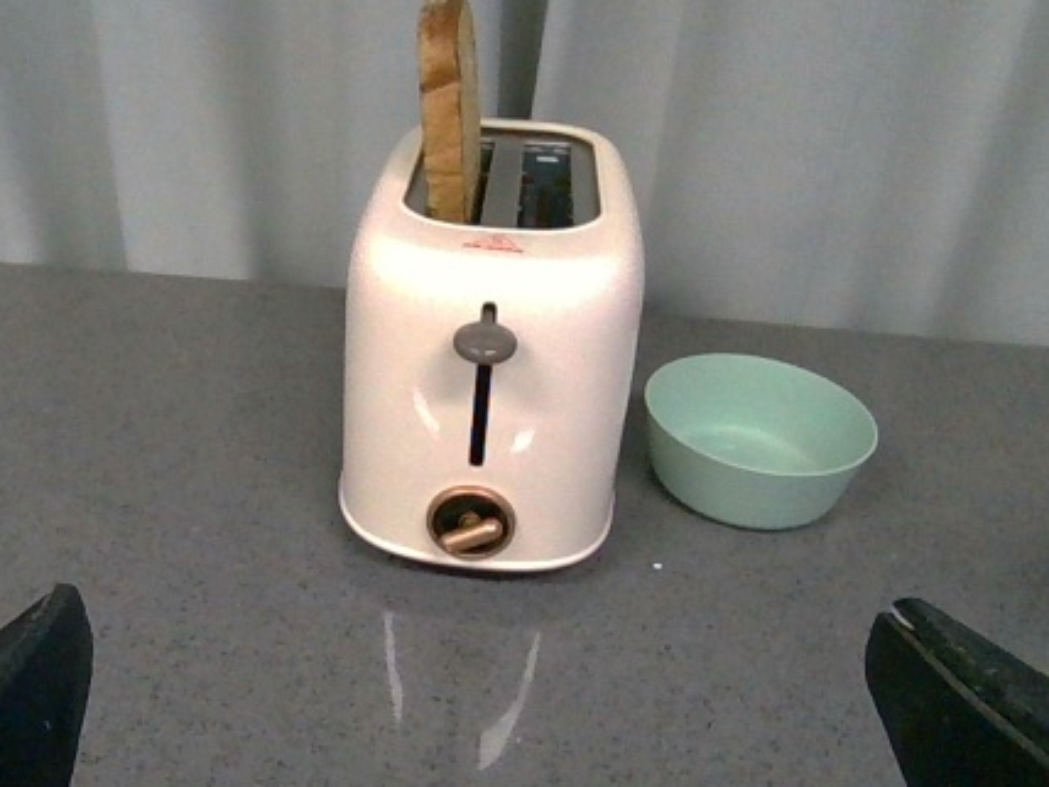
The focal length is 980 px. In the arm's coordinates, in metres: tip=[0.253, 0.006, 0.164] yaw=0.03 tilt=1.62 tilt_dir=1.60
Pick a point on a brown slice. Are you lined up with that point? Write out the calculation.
Brown slice: pixel (447, 50)
Going straight down, the gripper lands: below the picture
Gap right in the picture ~ 0.021 m
Gap up in the picture ~ 0.358 m
Picture right, in the arm's axes = (cos(yaw), sin(yaw)) = (cos(0.03), sin(0.03)) = (1.000, 0.030)
Picture up, in the arm's axes = (-sin(yaw), cos(yaw)) = (-0.030, 1.000)
Move = gap right * picture right + gap up * picture up = 0.021 * (1.000, 0.030) + 0.358 * (-0.030, 1.000) = (0.010, 0.359) m
Goal = tip + move = (0.253, 0.006) + (0.010, 0.359) = (0.263, 0.365) m
Length of the move = sqrt(0.010**2 + 0.359**2) = 0.359 m
Lined up (within 0.02 m)? 0.359 >= 0.02, so no
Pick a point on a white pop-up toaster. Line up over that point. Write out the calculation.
White pop-up toaster: pixel (491, 327)
Going straight down, the gripper lands: below the picture
Gap right in the picture ~ 0.036 m
Gap up in the picture ~ 0.260 m
Picture right, in the arm's axes = (cos(yaw), sin(yaw)) = (cos(0.03), sin(0.03)) = (1.000, 0.030)
Picture up, in the arm's axes = (-sin(yaw), cos(yaw)) = (-0.030, 1.000)
Move = gap right * picture right + gap up * picture up = 0.036 * (1.000, 0.030) + 0.260 * (-0.030, 1.000) = (0.028, 0.261) m
Goal = tip + move = (0.253, 0.006) + (0.028, 0.261) = (0.281, 0.267) m
Length of the move = sqrt(0.028**2 + 0.261**2) = 0.262 m
Already lined up (within 0.02 m)? 0.262 >= 0.02, so no
